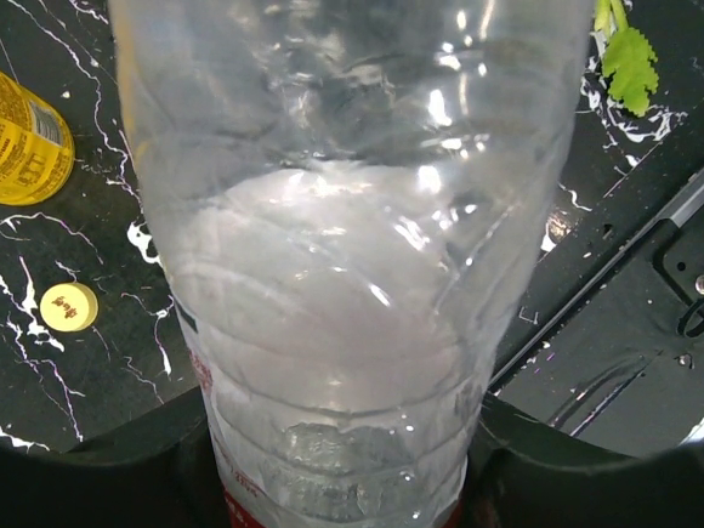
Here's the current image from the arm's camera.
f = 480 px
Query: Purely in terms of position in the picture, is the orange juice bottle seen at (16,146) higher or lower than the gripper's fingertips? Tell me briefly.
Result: In the picture, the orange juice bottle seen at (16,146) appears higher than the gripper's fingertips.
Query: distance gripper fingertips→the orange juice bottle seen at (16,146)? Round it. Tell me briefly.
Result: About 8 inches.
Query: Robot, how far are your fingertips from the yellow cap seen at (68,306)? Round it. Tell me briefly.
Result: Around 9 inches to the yellow cap seen at (68,306).
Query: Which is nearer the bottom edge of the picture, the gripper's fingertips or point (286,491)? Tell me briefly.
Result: Point (286,491) is closer to the bottom edge than the gripper's fingertips.
